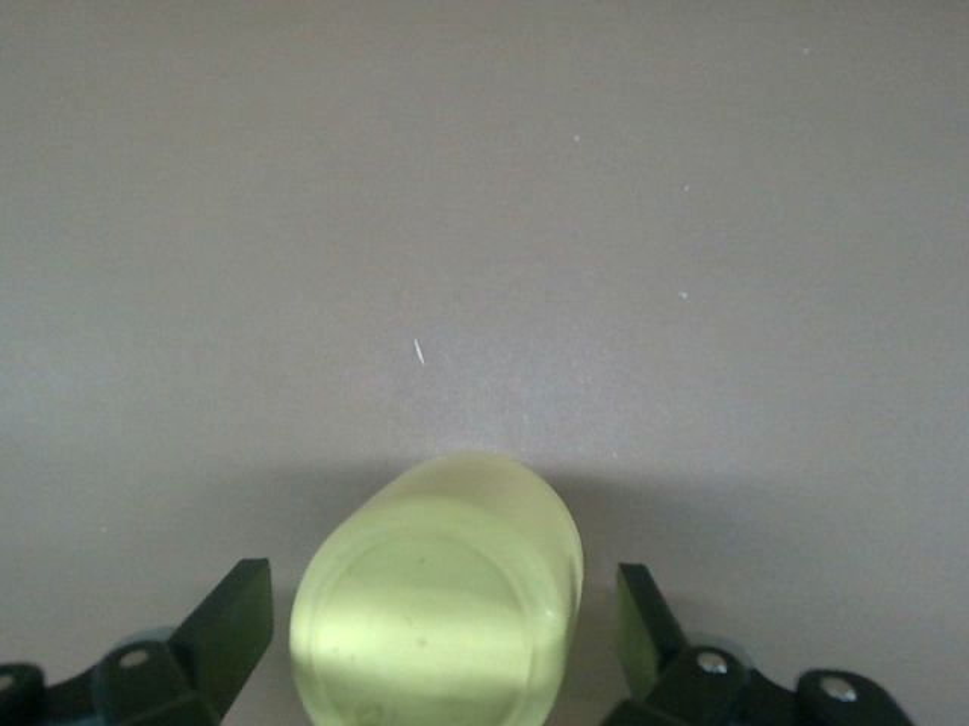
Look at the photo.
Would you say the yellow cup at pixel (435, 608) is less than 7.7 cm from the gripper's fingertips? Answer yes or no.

yes

